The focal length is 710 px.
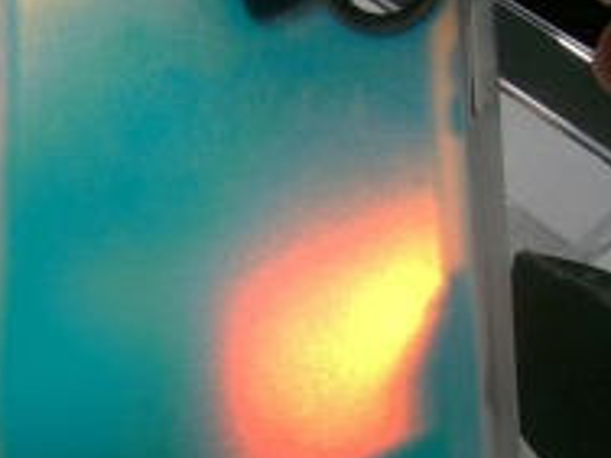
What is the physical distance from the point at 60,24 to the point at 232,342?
0.047 m

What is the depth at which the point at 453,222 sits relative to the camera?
0.308ft

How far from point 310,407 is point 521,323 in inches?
1.32

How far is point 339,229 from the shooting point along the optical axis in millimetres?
91

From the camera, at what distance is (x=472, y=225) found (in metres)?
0.095

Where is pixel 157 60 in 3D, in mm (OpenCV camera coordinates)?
(-19, -22, 92)

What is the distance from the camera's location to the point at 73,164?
0.284 feet

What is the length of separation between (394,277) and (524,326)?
22mm

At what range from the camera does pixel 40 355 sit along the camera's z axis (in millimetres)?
80

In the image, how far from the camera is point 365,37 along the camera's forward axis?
98mm

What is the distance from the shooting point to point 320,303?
8.8 cm

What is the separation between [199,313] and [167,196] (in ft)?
0.051

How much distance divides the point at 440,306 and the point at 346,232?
1.5 centimetres

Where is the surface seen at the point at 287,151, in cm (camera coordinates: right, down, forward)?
(-0.3, -1.0, 9.2)

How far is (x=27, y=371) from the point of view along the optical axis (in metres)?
0.079

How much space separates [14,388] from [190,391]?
2.1cm

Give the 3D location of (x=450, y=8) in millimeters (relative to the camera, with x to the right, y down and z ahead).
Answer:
(18, -29, 100)

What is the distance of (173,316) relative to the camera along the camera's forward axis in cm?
8.4
